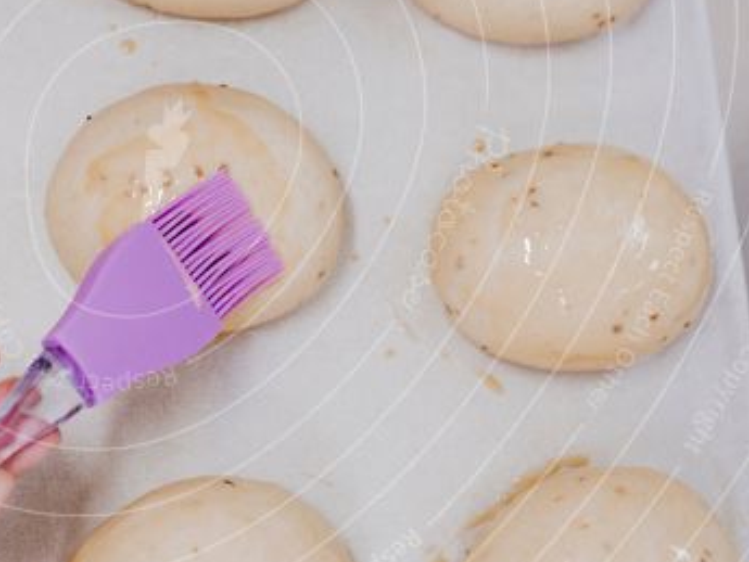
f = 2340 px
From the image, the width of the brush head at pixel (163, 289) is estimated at 35 mm.
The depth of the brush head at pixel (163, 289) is 591 mm.
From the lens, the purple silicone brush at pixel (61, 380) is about 602 mm away.
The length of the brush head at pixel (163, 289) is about 61 mm.
